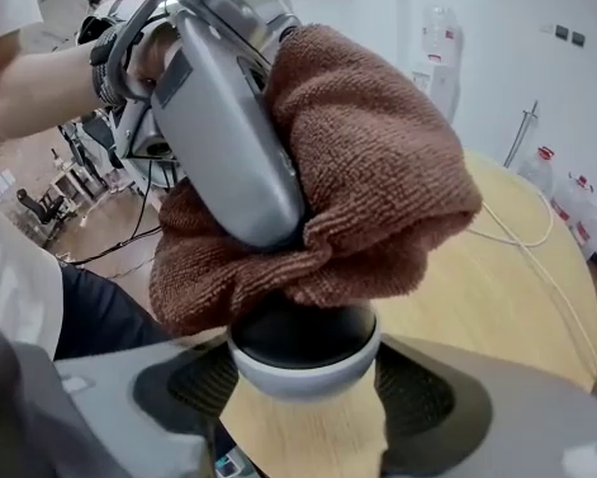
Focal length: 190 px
Camera distance of the spot at 179,147?
=> 6.5 cm
How far into the scene is the spot at 403,142, counting from the camera?
=> 4.5 cm
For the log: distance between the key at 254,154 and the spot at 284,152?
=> not found
